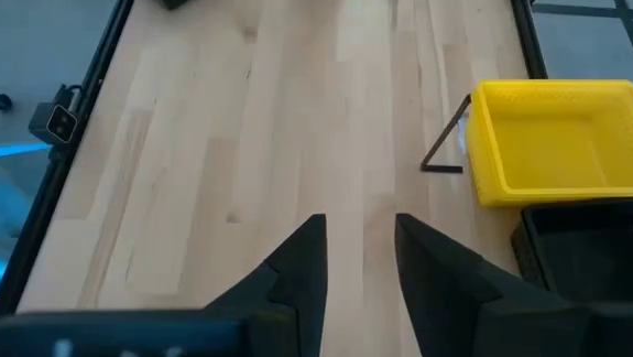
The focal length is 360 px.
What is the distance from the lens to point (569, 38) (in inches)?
68.26

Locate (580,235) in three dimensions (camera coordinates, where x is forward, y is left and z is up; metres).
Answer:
(0.343, -0.261, -0.056)

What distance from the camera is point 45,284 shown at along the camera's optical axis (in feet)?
1.508

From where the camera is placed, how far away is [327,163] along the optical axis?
535 mm

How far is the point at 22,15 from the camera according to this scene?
1.694 meters

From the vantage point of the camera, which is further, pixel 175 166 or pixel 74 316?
pixel 175 166

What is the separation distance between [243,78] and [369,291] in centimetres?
38.5

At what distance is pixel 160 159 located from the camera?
0.530 meters

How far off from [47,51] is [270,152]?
65.51 inches

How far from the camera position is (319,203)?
1.676 ft

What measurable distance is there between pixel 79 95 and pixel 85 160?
111 millimetres

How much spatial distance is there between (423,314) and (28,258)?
1.819ft

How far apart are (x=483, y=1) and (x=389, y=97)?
31.2 centimetres

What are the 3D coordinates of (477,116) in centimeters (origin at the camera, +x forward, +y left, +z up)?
(34.5, -15.9, 6.1)

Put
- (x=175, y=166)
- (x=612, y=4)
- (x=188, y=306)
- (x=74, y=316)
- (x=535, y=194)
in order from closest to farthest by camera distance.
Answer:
(x=74, y=316), (x=535, y=194), (x=188, y=306), (x=175, y=166), (x=612, y=4)

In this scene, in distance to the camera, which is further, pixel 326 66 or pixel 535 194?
pixel 326 66

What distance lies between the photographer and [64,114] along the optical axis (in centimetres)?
51.4

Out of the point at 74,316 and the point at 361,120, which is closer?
the point at 74,316

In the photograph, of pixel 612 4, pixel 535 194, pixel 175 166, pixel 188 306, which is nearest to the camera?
pixel 535 194

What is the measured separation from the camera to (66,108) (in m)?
0.526

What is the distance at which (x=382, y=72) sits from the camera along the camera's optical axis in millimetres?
605

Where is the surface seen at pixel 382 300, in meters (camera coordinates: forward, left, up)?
(0.463, -0.086, -0.157)

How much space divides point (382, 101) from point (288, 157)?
18.1 cm
